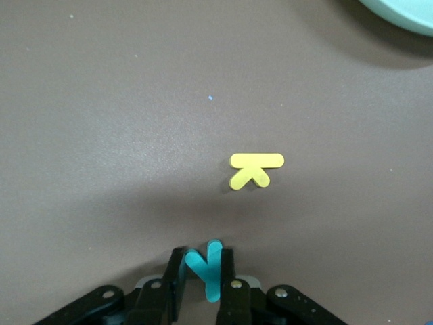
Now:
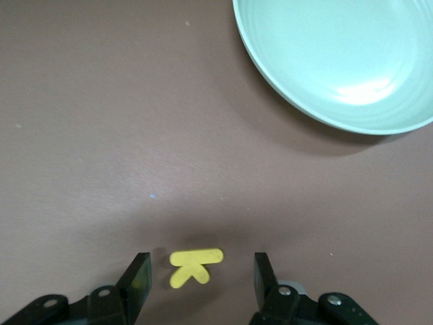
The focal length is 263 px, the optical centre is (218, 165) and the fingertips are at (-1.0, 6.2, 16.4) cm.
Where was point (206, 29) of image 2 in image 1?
out of view
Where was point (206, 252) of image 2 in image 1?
[267, 155]
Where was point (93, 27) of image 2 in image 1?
out of view
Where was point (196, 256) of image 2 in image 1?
[257, 158]
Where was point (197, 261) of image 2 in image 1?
[258, 164]
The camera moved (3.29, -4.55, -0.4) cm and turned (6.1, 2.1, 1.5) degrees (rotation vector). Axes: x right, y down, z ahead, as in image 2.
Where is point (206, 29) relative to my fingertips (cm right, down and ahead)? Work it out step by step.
In image 1: out of view, so can't triangulate
Estimated depth ~ 20.0 cm
Right of the camera = (x - centre x) * depth / focal length = (206 - 218) * 20.0 / 263 = -0.9 cm
Down from the camera = (y - centre y) * depth / focal length = (29 - 165) * 20.0 / 263 = -10.3 cm
From the fingertips = (right, down, depth) - fingertips = (-0.9, -10.3, 20.0) - (-1.0, 6.2, 16.4) = (0.1, -16.5, 3.6) cm
Between the fingers? no
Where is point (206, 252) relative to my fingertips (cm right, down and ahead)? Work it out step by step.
In image 1: (267, 155)
Lens distortion: small
Corrected for the turn = (267, 155) rotated by (-6.1, -2.1, -1.5) degrees = (257, 182)
Disparity in y = 182 - 252 = -70 px
Pixels from centre = 182 - 165 = 17 px
Depth = (focal length * move down - pixels from centre * move ahead) / disparity = (263 * (-4.55) - 17 * (-0.4)) / (-70) = (-1196.65 - (-6.8)) / (-70) = -1189.85 / (-70) = 17.0 cm
Right of the camera = (x - centre x) * depth / focal length = (206 - 218) * 17.0 / 263 = -0.8 cm
Down from the camera = (y - centre y) * depth / focal length = (252 - 165) * 17.0 / 263 = 5.6 cm
From the fingertips = (right, down, depth) - fingertips = (-0.8, 5.6, 17.0) - (-1.0, 6.2, 16.4) = (0.2, -0.6, 0.6) cm
Between the fingers? maybe
